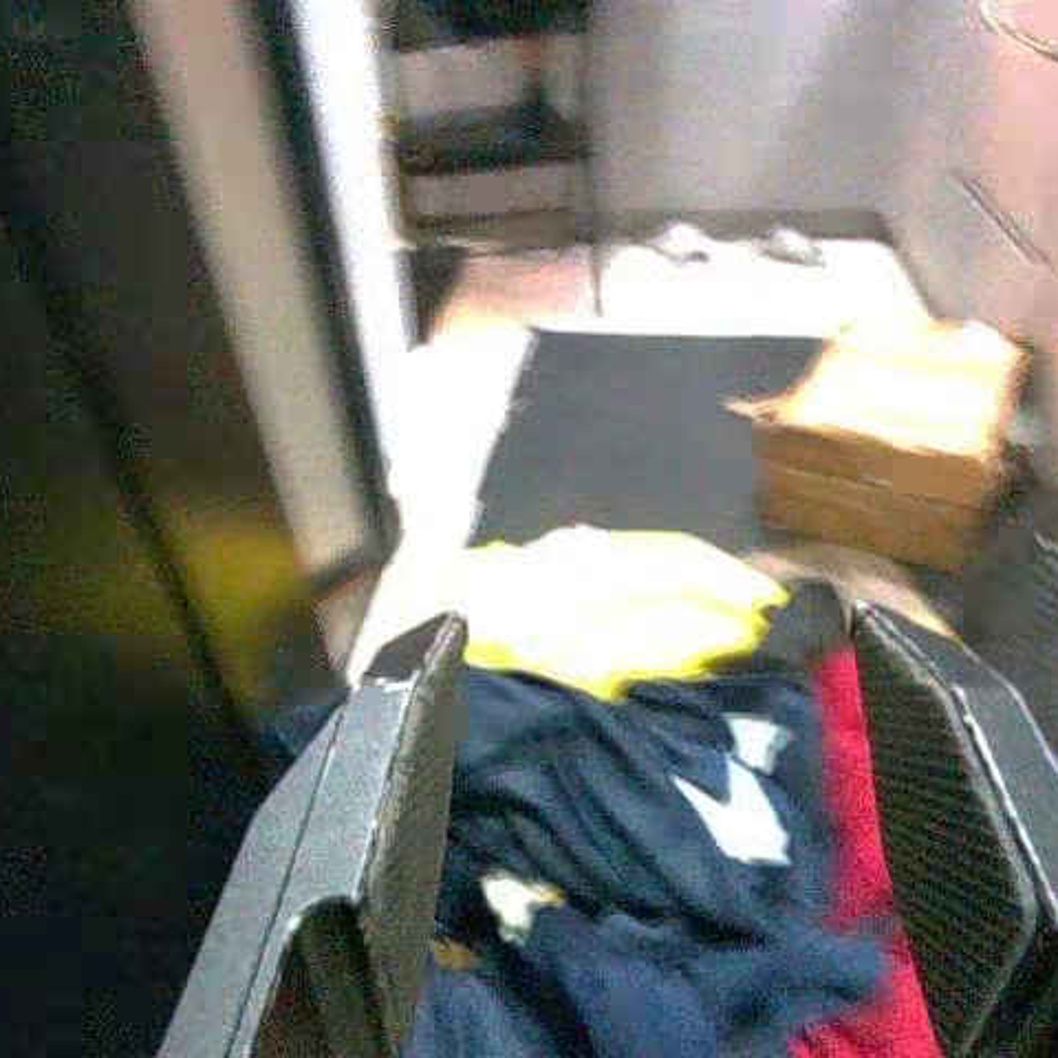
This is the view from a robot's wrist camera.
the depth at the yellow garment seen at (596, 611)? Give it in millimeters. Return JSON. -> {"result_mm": 474}
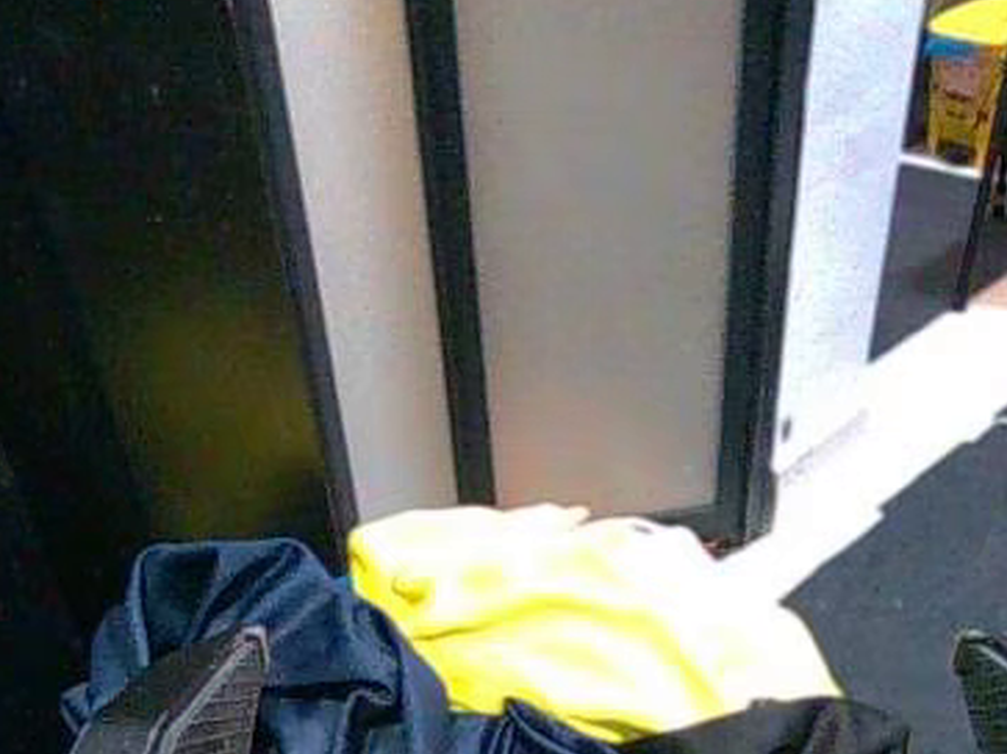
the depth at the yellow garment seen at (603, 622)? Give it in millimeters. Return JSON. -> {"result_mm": 434}
